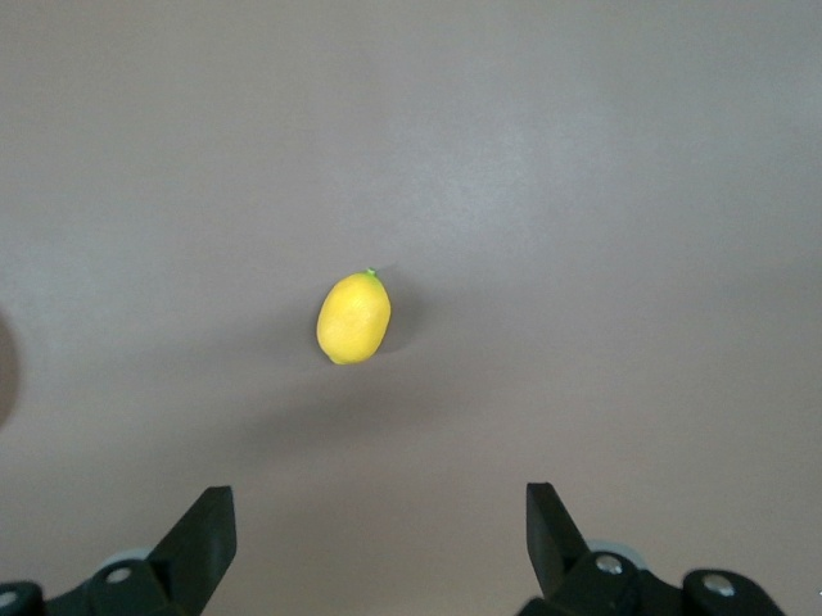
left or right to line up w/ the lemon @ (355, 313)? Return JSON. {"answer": "left"}
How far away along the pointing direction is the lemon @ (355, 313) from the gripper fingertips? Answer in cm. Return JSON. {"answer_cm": 27.9}
